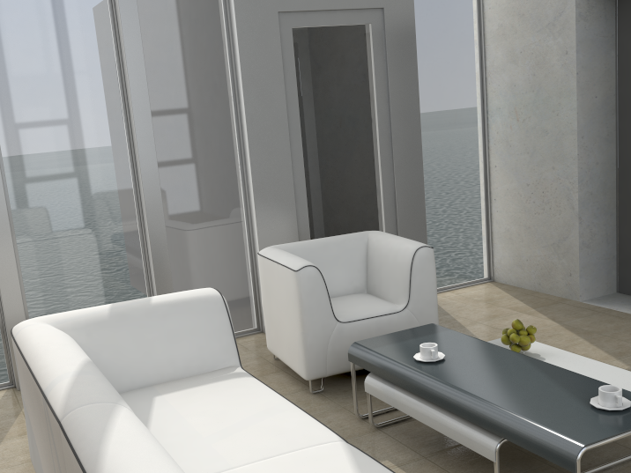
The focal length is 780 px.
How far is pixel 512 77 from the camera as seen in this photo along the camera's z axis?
18.8 ft

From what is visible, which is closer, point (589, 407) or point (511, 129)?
point (589, 407)

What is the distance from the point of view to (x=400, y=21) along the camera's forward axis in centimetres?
551

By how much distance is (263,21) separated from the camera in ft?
16.5

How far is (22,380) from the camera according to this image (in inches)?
121

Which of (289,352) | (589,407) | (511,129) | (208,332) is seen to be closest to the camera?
(589,407)

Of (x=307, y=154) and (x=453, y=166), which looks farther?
(x=453, y=166)

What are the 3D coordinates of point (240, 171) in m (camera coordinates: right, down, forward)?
(-0.50, -0.43, 5.20)

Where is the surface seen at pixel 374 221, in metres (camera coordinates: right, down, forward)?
(0.42, -0.11, 5.63)

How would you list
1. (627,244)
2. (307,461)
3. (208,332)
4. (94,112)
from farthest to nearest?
(627,244) > (94,112) > (208,332) > (307,461)

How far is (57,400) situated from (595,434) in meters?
1.69

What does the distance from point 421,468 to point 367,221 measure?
263 centimetres

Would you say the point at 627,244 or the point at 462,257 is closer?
the point at 627,244

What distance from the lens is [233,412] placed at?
2.94m

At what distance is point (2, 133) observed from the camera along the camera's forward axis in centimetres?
449

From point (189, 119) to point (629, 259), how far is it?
314 cm

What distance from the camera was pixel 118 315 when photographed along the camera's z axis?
3363mm

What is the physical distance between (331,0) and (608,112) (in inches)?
79.0

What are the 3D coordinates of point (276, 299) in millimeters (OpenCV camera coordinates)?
(-219, 350, 4347)

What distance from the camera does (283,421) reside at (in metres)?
2.82

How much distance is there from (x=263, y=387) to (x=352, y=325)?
1.03 metres

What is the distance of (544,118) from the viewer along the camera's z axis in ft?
18.1

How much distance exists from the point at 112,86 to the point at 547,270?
10.7 feet
